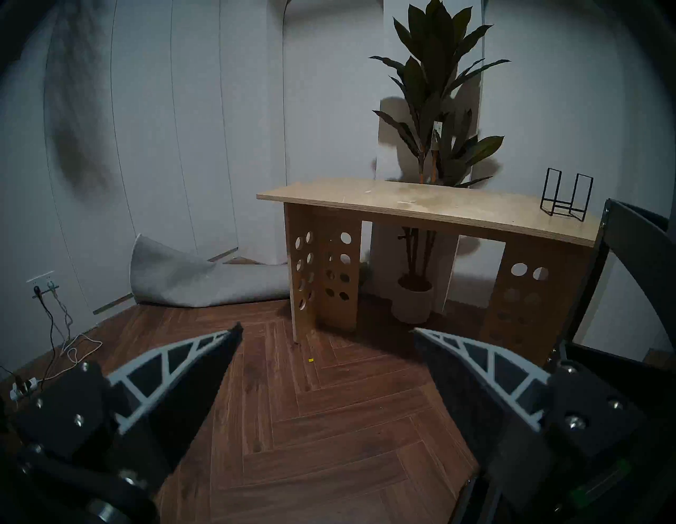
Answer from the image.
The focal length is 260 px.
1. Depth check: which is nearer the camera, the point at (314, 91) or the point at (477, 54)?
point at (477, 54)
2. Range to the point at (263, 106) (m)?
1.63
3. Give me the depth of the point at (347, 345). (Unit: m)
1.26
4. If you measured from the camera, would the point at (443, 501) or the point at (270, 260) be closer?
point at (443, 501)
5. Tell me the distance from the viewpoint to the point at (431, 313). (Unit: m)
1.51
